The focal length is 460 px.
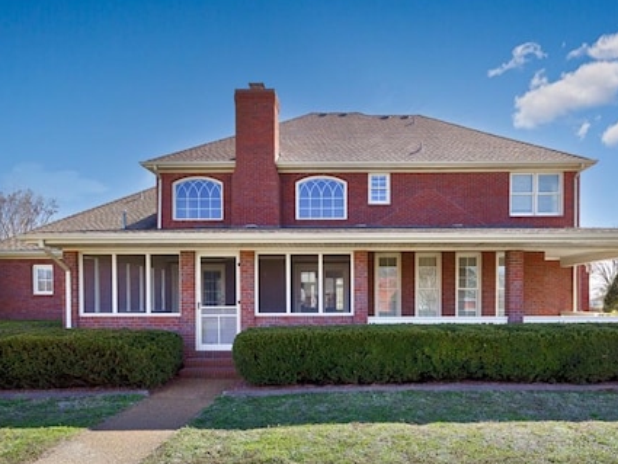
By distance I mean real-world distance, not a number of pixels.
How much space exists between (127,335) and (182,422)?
3.19 meters

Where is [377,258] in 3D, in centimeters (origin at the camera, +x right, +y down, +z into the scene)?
(216, 83, 1418)

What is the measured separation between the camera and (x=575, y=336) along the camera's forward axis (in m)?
8.84

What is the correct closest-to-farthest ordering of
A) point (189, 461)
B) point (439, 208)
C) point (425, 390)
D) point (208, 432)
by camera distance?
point (189, 461)
point (208, 432)
point (425, 390)
point (439, 208)

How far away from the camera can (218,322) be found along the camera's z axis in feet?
37.6

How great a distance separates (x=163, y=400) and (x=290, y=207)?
26.6ft

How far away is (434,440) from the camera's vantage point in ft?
18.5

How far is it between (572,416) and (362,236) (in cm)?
563

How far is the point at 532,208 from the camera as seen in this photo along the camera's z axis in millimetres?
14560

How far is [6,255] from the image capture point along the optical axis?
743 inches

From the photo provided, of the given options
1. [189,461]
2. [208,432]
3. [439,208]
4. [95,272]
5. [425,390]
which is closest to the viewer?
[189,461]

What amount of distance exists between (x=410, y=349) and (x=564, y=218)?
8.64 meters

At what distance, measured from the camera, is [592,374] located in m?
8.76

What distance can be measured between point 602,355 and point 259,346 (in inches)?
275

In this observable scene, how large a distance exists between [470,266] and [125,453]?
36.8 feet

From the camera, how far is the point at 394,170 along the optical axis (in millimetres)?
15089

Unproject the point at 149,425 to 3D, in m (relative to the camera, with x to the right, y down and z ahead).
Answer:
(-2.37, 2.90, 6.90)

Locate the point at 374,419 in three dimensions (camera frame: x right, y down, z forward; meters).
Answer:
(0.99, 2.83, 6.68)

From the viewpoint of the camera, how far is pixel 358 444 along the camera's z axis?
5.53m

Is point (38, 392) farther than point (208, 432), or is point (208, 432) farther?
point (38, 392)

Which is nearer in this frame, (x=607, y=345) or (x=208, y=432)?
(x=208, y=432)

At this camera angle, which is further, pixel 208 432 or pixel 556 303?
pixel 556 303

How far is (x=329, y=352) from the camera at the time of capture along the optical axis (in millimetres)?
9088
